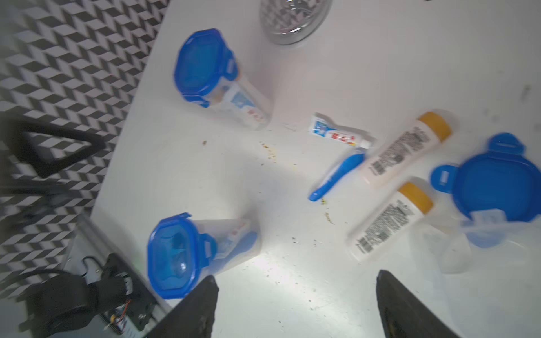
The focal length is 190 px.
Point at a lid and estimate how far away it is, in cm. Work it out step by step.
Location: (181, 250)
Endpoints: (153, 288), (195, 226)
Span in pixels = √((195 − 153)² + (288 − 226)²) = 75 px
Actual span ≈ 8.2 cm
Depth = focal length × actual span ÷ span in pixels = 190 × 8.2 ÷ 75 = 20.8 cm
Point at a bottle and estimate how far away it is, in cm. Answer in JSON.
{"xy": [429, 130], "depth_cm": 24.4}
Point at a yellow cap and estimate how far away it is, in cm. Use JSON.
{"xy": [410, 190], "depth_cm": 24.7}
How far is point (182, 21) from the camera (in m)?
0.519
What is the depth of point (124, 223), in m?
0.479
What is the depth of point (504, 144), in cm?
22.7
